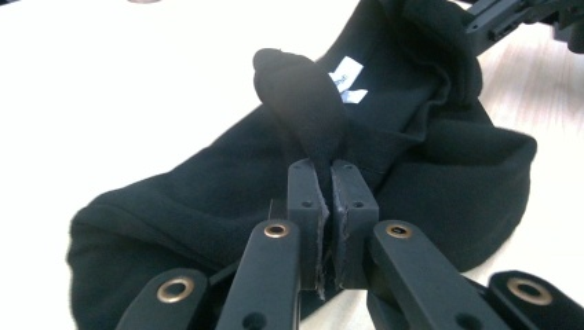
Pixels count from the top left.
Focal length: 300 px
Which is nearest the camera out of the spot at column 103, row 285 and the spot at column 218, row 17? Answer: The spot at column 103, row 285 is nearer the lens.
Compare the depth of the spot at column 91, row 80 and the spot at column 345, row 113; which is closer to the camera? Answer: The spot at column 345, row 113 is the nearer one.
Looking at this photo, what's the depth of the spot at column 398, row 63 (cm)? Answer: I'd say 20.0 centimeters.
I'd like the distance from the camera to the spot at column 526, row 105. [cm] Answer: The depth is 25.4 centimeters.
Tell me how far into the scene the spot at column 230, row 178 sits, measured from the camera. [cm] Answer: Roughly 17.0 centimeters.
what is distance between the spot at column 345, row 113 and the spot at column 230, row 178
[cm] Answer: ~7.3 centimeters
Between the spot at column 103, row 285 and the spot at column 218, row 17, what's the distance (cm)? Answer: Around 29.4 centimeters.
